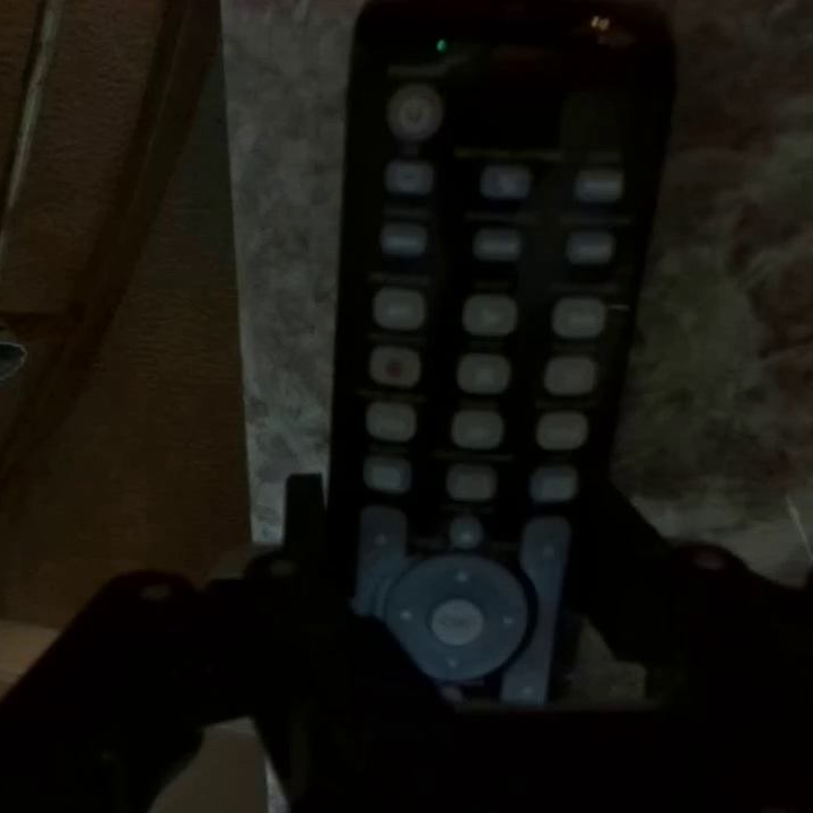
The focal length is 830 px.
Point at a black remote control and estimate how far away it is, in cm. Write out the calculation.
Pixel: (509, 94)
Opposite edges: (337, 327), (625, 362)
Apparent size = √((625 - 337)² + (362 - 327)²) = 290 px
Real size ≈ 4.6 cm
Depth = focal length × real size / apparent size = 830 × 4.6 / 290 = 13.2 cm
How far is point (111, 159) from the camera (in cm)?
76.0
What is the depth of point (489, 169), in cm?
12.5
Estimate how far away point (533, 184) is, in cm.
12.5
